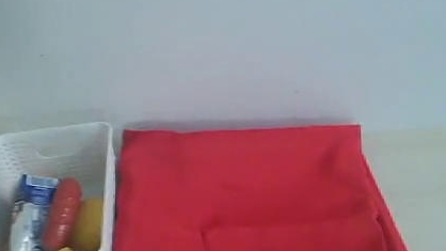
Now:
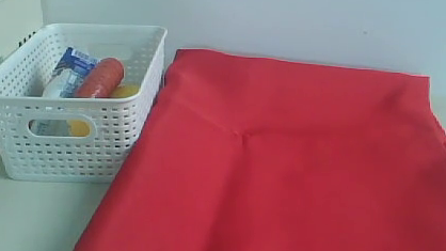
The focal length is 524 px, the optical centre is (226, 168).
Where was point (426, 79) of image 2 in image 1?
[357, 128]
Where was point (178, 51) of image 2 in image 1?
[126, 133]
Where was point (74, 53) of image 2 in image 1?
[29, 182]
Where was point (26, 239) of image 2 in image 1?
out of view
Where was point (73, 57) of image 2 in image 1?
[29, 186]
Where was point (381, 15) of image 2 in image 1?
[310, 79]
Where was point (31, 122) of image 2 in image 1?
out of view
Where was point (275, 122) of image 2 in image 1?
[228, 205]
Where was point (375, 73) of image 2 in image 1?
[311, 130]
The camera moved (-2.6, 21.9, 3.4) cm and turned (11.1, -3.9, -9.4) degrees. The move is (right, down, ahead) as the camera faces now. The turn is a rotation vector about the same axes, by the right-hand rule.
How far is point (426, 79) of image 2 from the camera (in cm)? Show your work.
In image 1: (357, 128)
Lens distortion: small
Corrected for the turn = (357, 128) rotated by (-11.1, 3.9, 9.4) degrees = (393, 255)
Shift in y = 255 - 79 = 176 px
Pixels from centre = 255 - 168 = 87 px
Depth = (focal length * move down - pixels from centre * move ahead) / shift = (524 * 21.9 - 87 * 3.4) / 176 = (11475.6 - 295.8) / 176 = 11179.8 / 176 = 63.5 cm
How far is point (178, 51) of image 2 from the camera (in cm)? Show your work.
In image 1: (126, 133)
Lens distortion: small
Corrected for the turn = (126, 133) rotated by (-11.1, 3.9, 9.4) degrees = (161, 221)
Shift in y = 221 - 51 = 170 px
Pixels from centre = 221 - 168 = 53 px
Depth = (focal length * move down - pixels from centre * move ahead) / shift = (524 * 21.9 - 53 * 3.4) / 170 = (11475.6 - 180.2) / 170 = 11295.4 / 170 = 66.4 cm
